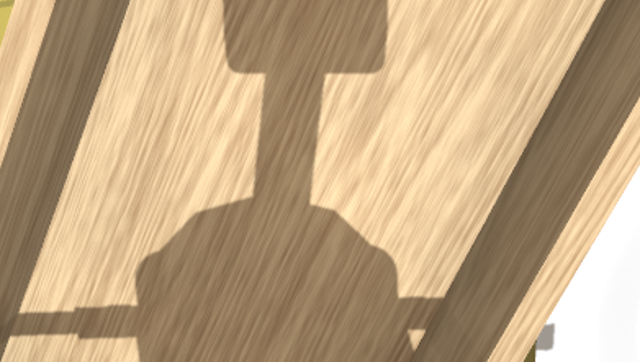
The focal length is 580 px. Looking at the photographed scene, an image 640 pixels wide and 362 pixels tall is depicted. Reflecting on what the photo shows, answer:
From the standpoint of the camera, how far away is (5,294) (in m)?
0.163

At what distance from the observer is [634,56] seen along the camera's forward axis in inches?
5.41

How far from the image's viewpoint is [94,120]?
171 millimetres

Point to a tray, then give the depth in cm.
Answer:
(305,172), 17.4 cm

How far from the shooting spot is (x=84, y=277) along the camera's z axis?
0.180 meters

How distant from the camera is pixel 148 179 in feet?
0.572

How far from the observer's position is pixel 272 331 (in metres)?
0.183
